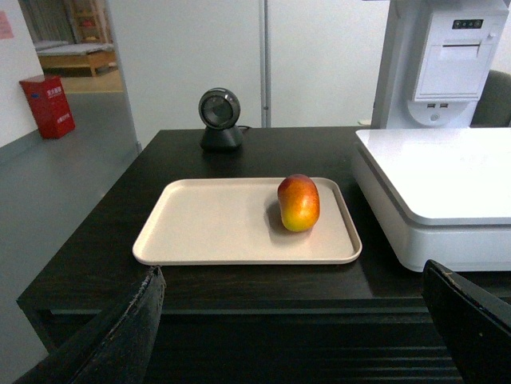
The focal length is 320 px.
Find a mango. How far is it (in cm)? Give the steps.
Pixel: (297, 192)
Opposite edges: (280, 205), (318, 199)
Apparent span = sqrt((318 - 280)^2 + (205 - 199)^2) = 38 px
Actual span ≈ 5.4 cm
Distance from the camera = focal length * actual span / apparent span = 320 * 5.4 / 38 = 45.5 cm
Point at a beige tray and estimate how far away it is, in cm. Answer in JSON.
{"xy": [204, 220], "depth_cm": 49.0}
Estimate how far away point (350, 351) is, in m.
0.39
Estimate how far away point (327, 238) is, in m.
0.44
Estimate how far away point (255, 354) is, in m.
0.39
